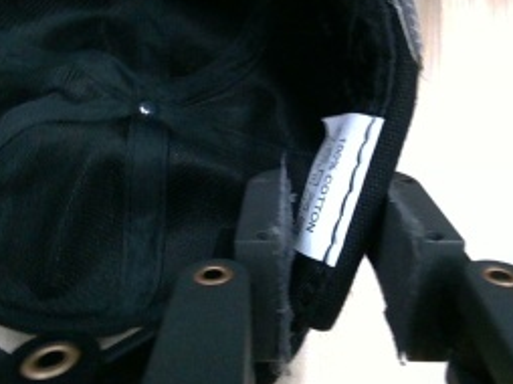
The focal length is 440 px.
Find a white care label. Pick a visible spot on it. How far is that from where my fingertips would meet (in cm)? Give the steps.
Where the fingertips would meet: at (328, 207), depth ≈ 11.4 cm
White care label: at (344, 182), depth ≈ 9.4 cm
Forward = object depth − fingertip depth = 9.4 − 11.4 = -2.0 cm
Right of the fingertips ≈ 0.2 cm
Down from the fingertips ≈ -0.6 cm
Total distance = √(forward² + right² + down²) = √((-2.0)² + 0.2² + (-0.6)²) = 2.1 cm
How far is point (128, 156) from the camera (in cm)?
16.2
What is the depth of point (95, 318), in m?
0.15
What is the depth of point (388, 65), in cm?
9.3
